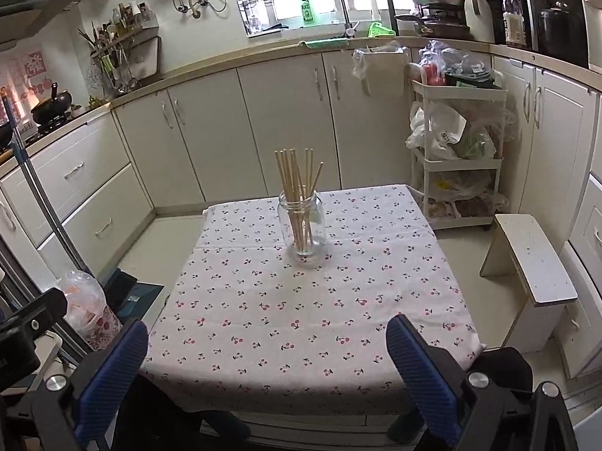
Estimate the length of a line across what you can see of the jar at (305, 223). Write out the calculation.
Physical size ≈ 8.1 cm
Endpoints: (281, 225), (325, 222)
Apparent size = √((325 − 281)² + (225 − 222)²) = 44 px
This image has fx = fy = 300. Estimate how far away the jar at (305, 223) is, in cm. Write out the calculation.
Depth = focal length × physical size / apparent size = 300 × 8.1 / 44 = 55.2 cm
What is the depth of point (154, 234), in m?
1.617
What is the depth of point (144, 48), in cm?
152.0
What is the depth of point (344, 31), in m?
1.289
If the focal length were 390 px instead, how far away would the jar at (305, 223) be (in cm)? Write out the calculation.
Depth = focal length × physical size / apparent size = 390 × 8.1 / 44 = 71.8 cm
